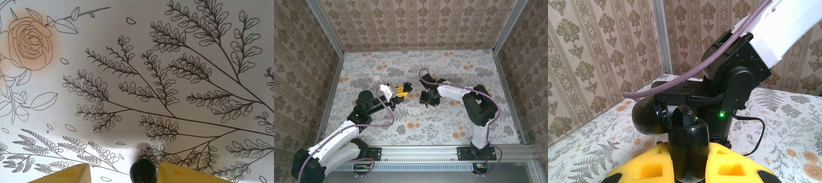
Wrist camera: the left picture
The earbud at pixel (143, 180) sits 1.1 centimetres from the gripper's fingertips.
